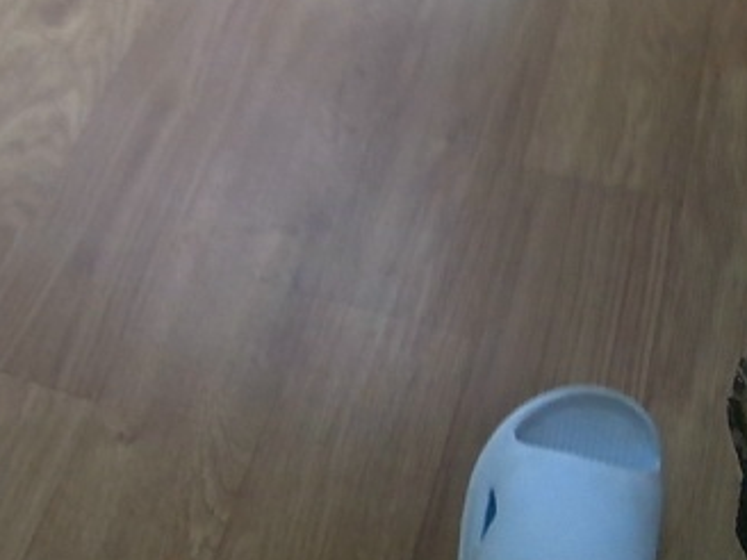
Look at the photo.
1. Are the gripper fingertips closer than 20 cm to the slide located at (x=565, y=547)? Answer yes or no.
No
